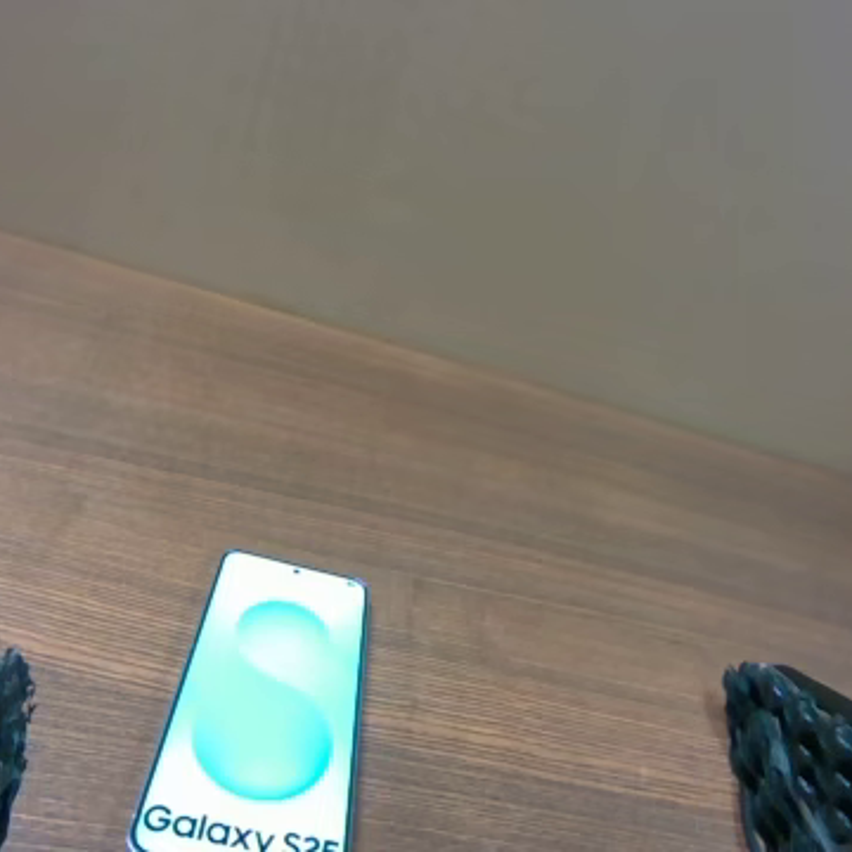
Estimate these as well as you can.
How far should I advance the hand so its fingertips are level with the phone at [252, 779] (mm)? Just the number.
110
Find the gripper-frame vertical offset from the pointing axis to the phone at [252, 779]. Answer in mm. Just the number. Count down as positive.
150
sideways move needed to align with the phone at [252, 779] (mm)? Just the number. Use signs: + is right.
-47
